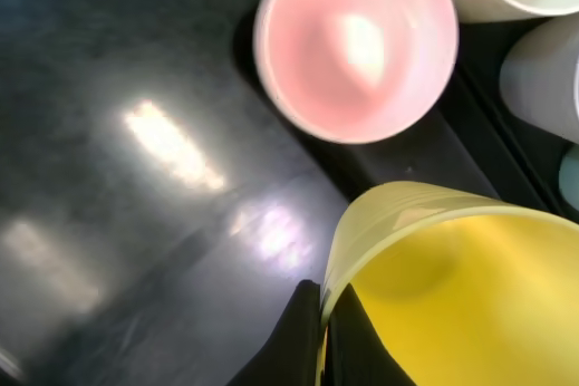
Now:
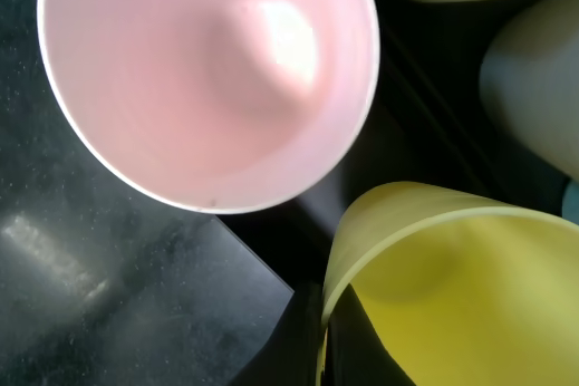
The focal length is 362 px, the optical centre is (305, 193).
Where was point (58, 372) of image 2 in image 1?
[149, 309]
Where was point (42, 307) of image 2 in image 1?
[144, 252]
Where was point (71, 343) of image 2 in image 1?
[163, 283]
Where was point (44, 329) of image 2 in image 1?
[142, 271]
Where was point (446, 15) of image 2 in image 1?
[470, 33]
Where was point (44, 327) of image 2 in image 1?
[142, 269]
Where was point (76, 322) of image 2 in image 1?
[169, 266]
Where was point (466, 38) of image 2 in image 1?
[484, 50]
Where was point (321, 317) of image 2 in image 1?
on the gripper
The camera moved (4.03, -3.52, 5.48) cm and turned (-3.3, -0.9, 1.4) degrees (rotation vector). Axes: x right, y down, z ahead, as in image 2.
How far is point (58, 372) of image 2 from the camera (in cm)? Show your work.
Match in image 1: (149, 309)
Lens distortion: small
With the camera's turn undone = (149, 309) rotated by (3.3, 0.9, -1.4) degrees = (161, 289)
Shift in x = 161 - 58 = 103 px
Pixels from centre = 161 - 305 = -144 px
Depth = (focal length * move right - pixels from centre * move ahead) / shift = (362 * 4.03 - (-144) * 5.48) / 103 = (1458.86 - (-789.12)) / 103 = 2247.98 / 103 = 21.8 cm
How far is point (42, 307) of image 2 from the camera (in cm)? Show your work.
Match in image 1: (144, 252)
Lens distortion: small
With the camera's turn undone = (144, 252) rotated by (3.3, 0.9, -1.4) degrees = (153, 234)
Shift in x = 153 - 42 = 111 px
Pixels from centre = 153 - 305 = -152 px
Depth = (focal length * move right - pixels from centre * move ahead) / shift = (362 * 4.03 - (-152) * 5.48) / 111 = (1458.86 - (-832.96)) / 111 = 2291.82 / 111 = 20.6 cm
